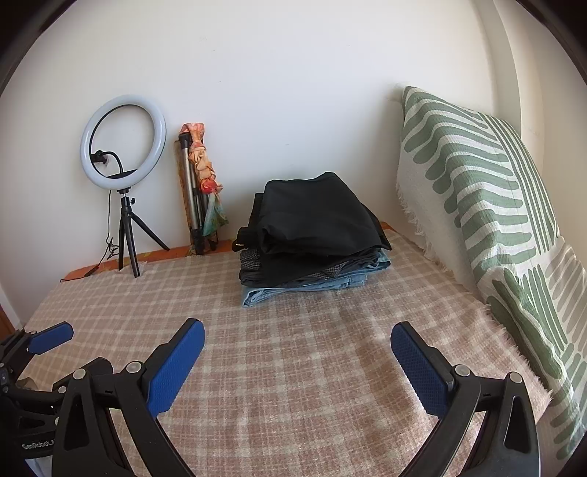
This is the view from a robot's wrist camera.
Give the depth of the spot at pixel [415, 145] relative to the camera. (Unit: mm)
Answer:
456 mm
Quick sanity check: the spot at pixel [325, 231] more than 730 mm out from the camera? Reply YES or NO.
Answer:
NO
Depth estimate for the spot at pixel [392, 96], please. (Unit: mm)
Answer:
483 mm
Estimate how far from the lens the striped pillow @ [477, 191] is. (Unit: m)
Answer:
0.343 m
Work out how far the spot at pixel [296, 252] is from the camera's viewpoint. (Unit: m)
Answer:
0.335 m
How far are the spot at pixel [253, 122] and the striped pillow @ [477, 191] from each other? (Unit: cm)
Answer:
53.6 cm
